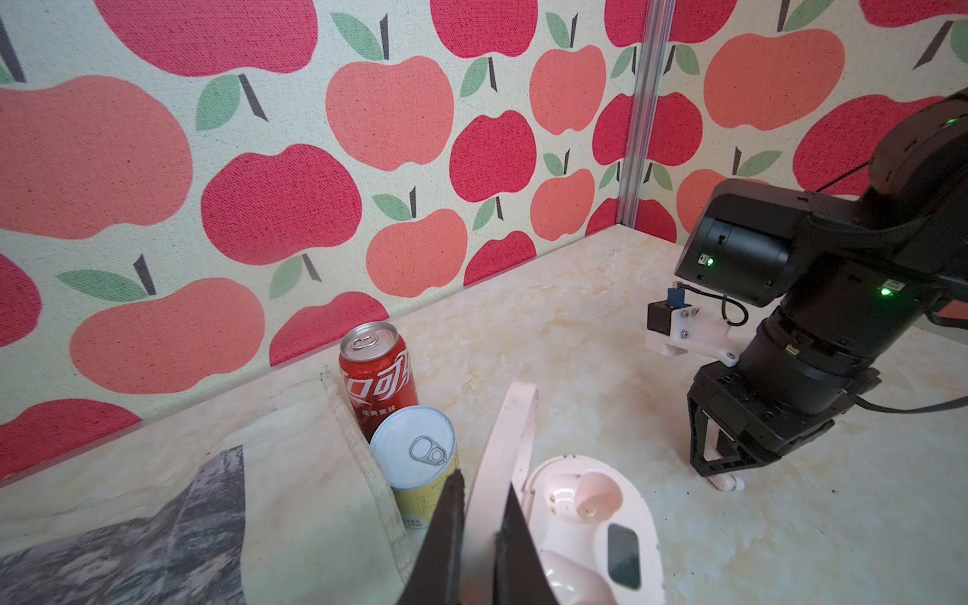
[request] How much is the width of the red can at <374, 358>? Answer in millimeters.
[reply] About 59 millimetres.
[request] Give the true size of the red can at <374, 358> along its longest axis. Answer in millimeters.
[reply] around 86 millimetres
